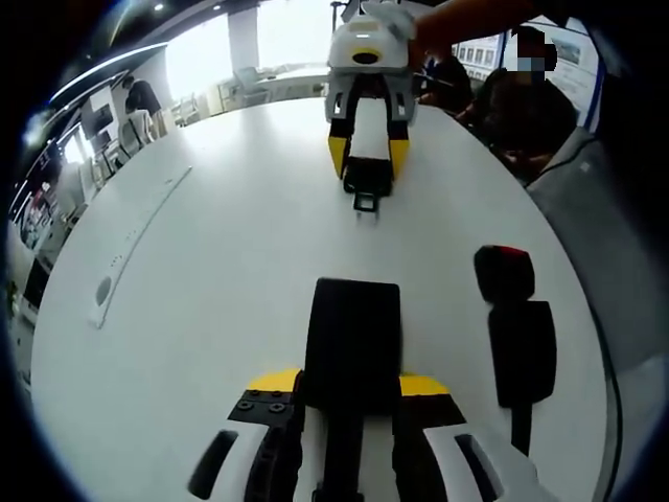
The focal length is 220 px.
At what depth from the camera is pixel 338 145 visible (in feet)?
0.69

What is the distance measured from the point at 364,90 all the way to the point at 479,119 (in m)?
1.03

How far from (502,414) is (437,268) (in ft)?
0.43

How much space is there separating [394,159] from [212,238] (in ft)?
0.67

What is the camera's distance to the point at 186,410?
4.01 inches

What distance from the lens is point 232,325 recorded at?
0.469 feet

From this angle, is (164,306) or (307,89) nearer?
(164,306)

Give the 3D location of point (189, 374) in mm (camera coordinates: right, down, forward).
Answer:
(-115, 78, 118)

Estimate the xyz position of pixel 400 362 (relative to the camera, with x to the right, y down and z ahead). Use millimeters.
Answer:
(35, 61, 132)

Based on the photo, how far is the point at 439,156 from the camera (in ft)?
0.99

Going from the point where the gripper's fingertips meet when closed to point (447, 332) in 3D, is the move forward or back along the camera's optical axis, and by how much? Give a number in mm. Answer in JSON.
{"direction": "forward", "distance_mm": 27}

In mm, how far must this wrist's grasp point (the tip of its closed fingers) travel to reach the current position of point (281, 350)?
51

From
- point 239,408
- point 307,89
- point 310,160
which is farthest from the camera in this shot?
point 307,89

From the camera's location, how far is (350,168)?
0.720 ft

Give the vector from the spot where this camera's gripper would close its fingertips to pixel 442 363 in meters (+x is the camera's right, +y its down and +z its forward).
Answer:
(0.061, 0.006, 0.015)

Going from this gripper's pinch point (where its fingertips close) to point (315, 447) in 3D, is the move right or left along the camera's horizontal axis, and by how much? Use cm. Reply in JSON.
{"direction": "left", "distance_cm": 2.2}

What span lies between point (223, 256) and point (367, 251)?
0.425 feet

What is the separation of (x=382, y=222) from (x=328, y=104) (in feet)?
0.48

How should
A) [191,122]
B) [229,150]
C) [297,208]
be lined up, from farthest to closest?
[191,122], [229,150], [297,208]

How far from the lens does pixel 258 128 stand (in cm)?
38.3

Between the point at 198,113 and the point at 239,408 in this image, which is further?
the point at 198,113

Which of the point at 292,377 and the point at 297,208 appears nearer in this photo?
the point at 292,377

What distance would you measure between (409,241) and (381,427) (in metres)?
0.15

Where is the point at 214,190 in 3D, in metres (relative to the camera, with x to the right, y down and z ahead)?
(-0.174, -0.102, 0.242)

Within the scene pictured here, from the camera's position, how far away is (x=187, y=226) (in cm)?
20.5

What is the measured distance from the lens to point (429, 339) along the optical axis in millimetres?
140

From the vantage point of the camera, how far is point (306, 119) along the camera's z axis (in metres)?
0.40
